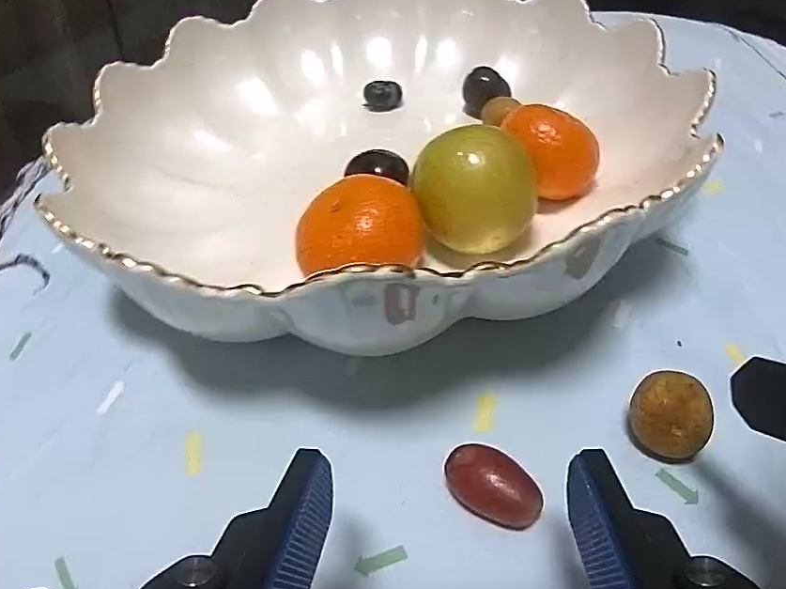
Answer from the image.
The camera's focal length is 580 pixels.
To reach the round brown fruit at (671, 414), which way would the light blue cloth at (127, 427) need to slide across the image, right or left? right
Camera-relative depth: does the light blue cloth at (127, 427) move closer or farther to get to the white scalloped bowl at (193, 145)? farther
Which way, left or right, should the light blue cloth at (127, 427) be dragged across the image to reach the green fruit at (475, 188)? right
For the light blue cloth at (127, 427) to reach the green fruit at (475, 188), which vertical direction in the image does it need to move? up
